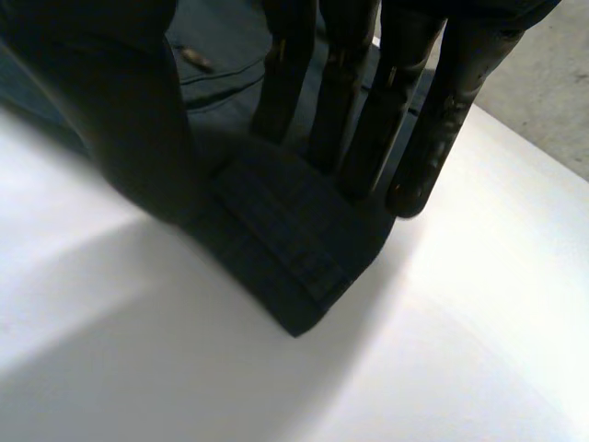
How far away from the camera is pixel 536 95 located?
1.830ft

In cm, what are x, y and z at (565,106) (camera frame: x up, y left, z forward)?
(16.9, -41.4, 54.2)

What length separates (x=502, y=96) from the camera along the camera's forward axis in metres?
0.582

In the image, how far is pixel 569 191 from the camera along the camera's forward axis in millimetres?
500

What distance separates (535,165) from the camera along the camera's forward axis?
513 millimetres

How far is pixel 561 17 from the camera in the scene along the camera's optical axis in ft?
1.679

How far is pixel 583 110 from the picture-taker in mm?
533

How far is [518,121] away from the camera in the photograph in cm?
58.2

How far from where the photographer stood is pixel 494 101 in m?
0.591

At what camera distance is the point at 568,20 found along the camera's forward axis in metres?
0.509
